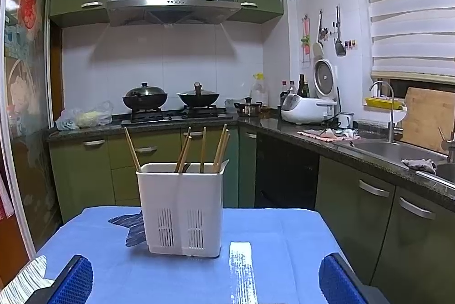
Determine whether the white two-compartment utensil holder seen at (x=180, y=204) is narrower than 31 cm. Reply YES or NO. YES
